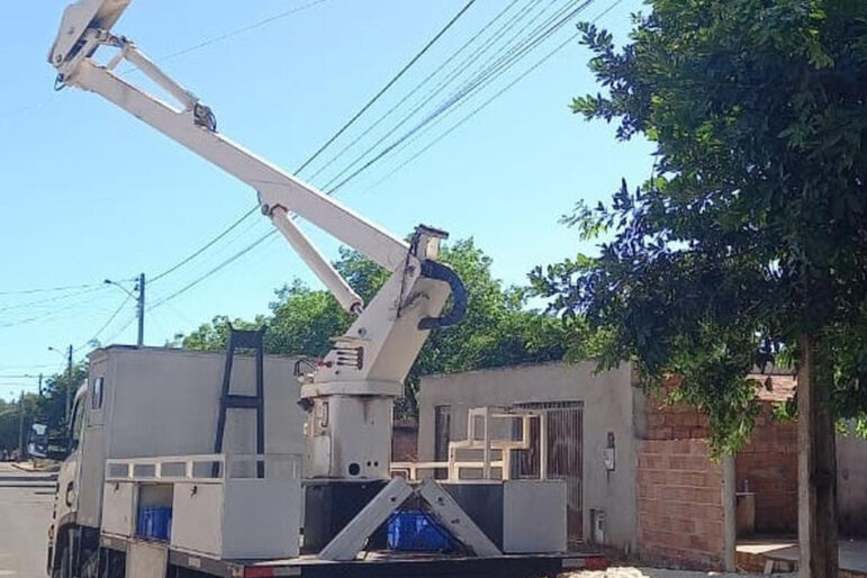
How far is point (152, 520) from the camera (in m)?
10.797
